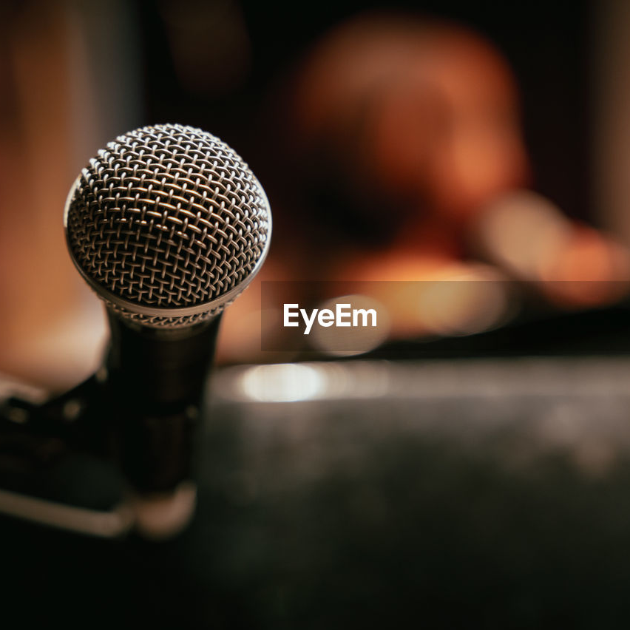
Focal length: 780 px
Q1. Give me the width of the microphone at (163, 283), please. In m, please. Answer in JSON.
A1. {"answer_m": 0.042}

